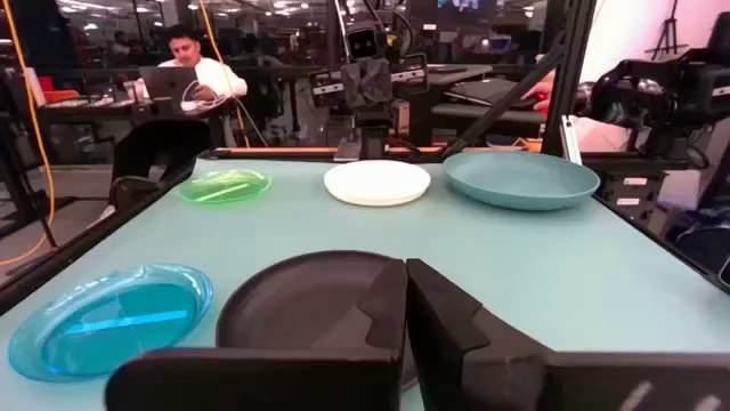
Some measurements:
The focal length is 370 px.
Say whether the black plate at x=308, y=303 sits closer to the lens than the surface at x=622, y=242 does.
yes

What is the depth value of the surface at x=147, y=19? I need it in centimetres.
approx. 303 cm

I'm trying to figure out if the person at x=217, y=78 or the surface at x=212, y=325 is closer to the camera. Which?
the surface at x=212, y=325

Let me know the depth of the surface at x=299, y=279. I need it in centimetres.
approx. 39 cm

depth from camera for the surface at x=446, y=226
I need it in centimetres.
approx. 53 cm

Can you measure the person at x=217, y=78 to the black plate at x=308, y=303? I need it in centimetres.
approx. 225 cm

